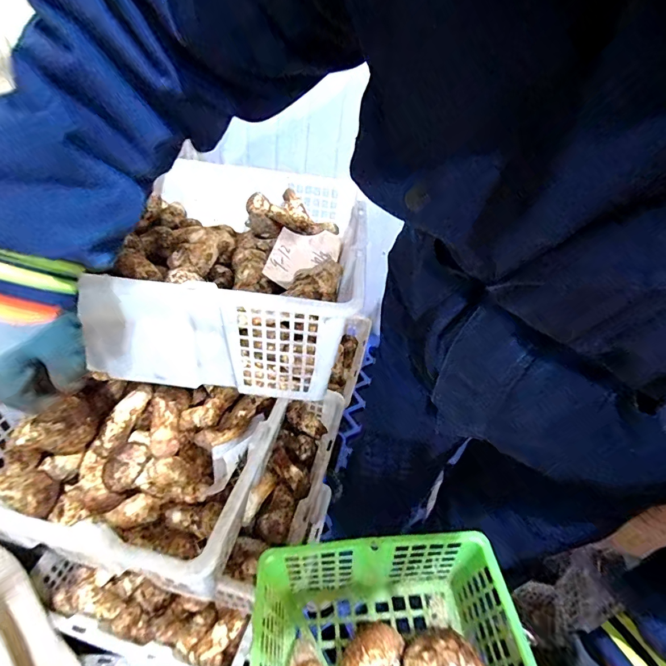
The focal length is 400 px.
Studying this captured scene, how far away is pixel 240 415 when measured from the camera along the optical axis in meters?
0.535

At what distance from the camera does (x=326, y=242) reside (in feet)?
1.874

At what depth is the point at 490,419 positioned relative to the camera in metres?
0.376

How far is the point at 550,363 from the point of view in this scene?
1.002 ft

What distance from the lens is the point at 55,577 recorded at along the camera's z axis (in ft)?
2.053

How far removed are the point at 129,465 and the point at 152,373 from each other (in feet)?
0.371

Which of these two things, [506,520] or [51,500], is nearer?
[51,500]

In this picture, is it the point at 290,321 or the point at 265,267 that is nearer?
the point at 290,321

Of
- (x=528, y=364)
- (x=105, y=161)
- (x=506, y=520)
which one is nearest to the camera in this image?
(x=105, y=161)

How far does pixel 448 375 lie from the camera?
372mm

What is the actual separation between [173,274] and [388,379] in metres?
0.313

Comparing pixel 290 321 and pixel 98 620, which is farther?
pixel 98 620

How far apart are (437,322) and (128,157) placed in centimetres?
27.9

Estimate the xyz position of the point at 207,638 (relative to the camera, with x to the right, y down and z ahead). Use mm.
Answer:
(-184, 449, 590)

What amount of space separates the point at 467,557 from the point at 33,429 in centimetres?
48.2

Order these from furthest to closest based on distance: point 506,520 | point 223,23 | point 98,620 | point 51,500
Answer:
point 98,620, point 506,520, point 51,500, point 223,23

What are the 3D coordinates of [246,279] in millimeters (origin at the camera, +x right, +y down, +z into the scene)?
(-101, -62, 469)

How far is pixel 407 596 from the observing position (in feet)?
1.395

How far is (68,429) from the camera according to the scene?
1.509 ft

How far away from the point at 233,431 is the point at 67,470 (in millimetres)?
197

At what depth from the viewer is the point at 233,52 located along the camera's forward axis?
0.253 meters

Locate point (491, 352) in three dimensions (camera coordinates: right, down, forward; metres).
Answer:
(0.130, 0.016, 0.329)

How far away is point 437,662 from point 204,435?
339 millimetres
